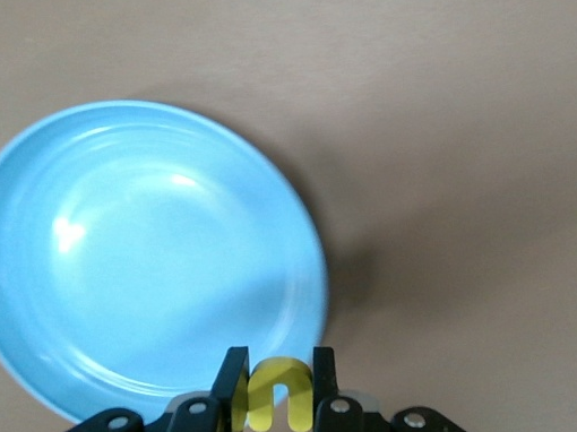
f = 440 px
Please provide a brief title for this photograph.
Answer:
Plate beside a robotic gripper
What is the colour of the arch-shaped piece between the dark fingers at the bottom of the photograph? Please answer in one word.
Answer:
Yellow
Does the point at x=492, y=150 appear deeper in the image than the point at x=148, y=377? (Y/N)
Answer:
N
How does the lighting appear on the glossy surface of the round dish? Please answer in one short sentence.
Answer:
The light produces bright, whitish reflections on the glossy surface.
